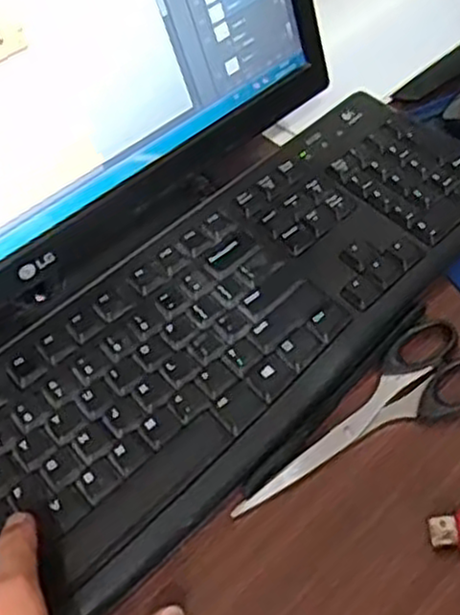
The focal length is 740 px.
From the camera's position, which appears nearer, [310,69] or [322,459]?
[322,459]

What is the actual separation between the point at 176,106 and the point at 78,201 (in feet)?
0.250

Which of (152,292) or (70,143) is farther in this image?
(152,292)

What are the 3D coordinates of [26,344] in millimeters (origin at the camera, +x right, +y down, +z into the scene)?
(-115, 19, 454)

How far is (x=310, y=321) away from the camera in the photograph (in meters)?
0.429

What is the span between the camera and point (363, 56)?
73.6cm

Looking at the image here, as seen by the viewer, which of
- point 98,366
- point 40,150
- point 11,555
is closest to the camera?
point 11,555

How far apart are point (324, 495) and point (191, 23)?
257mm

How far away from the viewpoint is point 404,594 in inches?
13.81

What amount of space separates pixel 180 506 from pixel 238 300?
11.6cm

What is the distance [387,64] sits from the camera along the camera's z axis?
2.416 feet

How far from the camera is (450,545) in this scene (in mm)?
355

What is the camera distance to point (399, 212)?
0.463m

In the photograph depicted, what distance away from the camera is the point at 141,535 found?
0.393 meters

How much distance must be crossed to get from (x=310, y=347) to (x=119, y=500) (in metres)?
0.124

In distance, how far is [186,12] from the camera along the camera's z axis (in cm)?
38.8

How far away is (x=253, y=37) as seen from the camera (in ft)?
1.391

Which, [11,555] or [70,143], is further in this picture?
[70,143]

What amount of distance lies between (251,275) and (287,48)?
142mm

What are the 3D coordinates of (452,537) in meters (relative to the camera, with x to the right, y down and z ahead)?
(0.104, 0.106, 0.356)

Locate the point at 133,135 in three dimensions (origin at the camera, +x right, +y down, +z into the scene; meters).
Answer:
(-0.053, -0.095, 0.408)

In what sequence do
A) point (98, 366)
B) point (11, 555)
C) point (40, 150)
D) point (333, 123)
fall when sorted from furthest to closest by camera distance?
point (333, 123) → point (98, 366) → point (40, 150) → point (11, 555)

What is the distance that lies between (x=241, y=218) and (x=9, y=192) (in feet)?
0.496
